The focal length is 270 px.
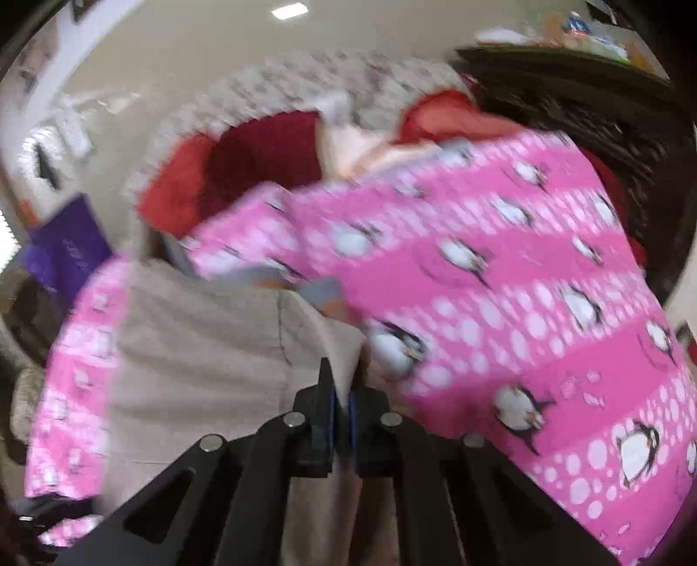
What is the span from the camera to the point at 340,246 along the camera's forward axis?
27.1cm

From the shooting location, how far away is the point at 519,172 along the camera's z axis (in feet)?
0.90

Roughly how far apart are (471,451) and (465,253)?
19.3 centimetres

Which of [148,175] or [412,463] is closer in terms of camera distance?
[412,463]

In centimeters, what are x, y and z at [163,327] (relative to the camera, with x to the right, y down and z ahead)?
(-12.7, 2.3, 16.5)

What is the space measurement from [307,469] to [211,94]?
97.8 centimetres

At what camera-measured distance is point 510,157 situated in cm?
28.3

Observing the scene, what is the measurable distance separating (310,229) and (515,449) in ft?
0.97

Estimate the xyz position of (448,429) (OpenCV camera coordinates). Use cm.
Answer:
(7.8, 9.2, 15.8)

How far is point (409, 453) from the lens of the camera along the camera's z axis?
0.06 meters

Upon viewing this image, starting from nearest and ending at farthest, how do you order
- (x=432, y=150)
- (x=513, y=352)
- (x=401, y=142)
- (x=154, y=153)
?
(x=513, y=352) → (x=432, y=150) → (x=401, y=142) → (x=154, y=153)

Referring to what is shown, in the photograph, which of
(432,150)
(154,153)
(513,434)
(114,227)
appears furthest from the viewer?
(114,227)

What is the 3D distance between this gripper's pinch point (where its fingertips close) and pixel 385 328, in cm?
7.4

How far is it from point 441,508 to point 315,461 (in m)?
0.04

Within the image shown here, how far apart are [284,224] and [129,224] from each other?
1059 mm

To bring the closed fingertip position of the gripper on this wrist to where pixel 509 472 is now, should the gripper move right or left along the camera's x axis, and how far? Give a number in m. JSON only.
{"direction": "right", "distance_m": 0.045}

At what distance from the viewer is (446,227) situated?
24.4 cm

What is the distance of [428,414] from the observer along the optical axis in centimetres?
16.5

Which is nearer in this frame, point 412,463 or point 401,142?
point 412,463

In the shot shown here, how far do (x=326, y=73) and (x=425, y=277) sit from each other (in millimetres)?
724

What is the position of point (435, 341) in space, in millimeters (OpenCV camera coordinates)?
(71, 32, 181)

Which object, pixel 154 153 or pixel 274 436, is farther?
pixel 154 153

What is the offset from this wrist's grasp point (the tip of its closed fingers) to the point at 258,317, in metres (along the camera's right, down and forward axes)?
(-0.052, -0.023, 0.039)

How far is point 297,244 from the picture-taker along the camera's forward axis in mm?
263

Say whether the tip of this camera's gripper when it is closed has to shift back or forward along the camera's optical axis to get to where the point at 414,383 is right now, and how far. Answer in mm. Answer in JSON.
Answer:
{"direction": "forward", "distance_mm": 46}

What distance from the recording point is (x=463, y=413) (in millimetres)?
159

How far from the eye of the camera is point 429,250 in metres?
0.23
